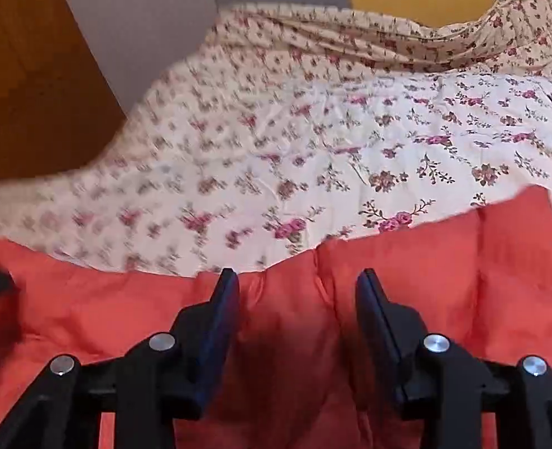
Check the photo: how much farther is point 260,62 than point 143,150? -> 24 cm
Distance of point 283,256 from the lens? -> 29 cm
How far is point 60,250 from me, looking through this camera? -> 40 cm
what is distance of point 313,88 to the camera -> 58 cm
